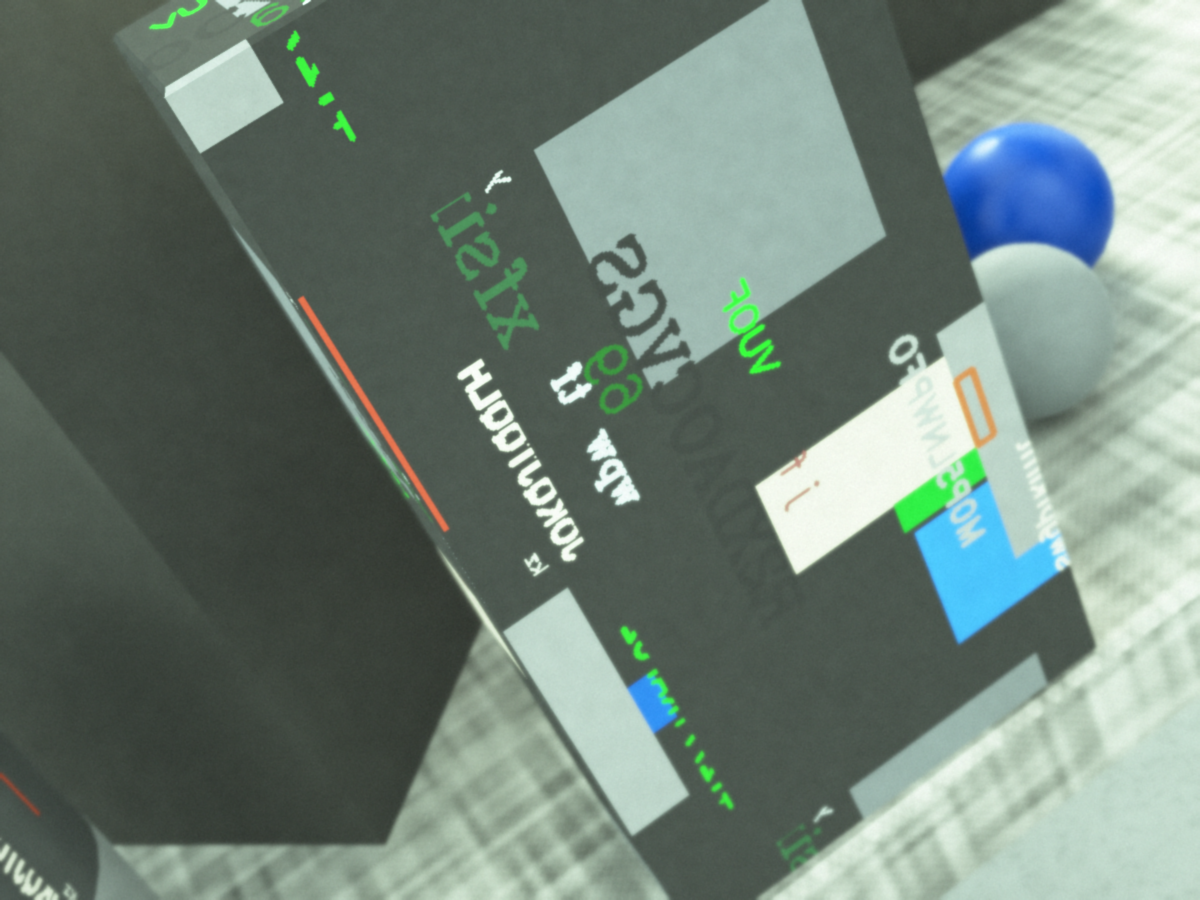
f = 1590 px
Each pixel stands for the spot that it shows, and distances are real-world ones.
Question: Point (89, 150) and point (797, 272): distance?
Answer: 13.8 cm.

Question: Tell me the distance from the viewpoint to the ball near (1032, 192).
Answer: 37.4 cm.

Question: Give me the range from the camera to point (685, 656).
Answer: 26.6 cm.

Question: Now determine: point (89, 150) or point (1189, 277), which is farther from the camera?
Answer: Point (1189, 277).

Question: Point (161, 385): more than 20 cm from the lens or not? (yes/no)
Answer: Yes.

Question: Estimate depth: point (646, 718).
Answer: 26.8 cm.

